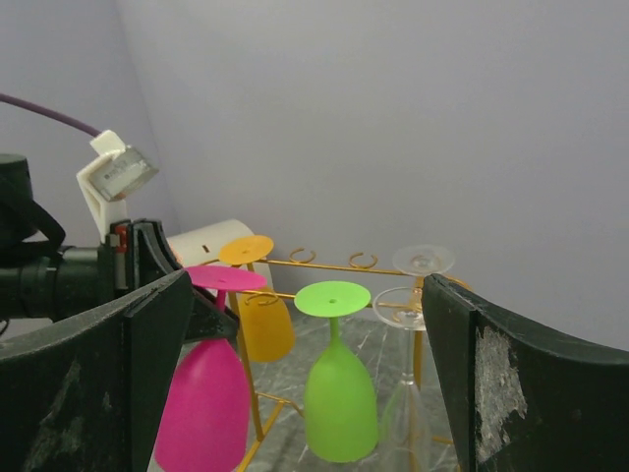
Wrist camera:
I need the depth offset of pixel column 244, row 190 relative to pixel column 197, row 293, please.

By about 0.581 metres.

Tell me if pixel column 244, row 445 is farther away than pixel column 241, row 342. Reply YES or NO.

NO

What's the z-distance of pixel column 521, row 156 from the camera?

Roughly 0.614 metres from the viewpoint.

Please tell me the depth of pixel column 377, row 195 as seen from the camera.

It's about 0.754 metres away.

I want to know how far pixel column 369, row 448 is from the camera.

Estimated at 0.399 metres.

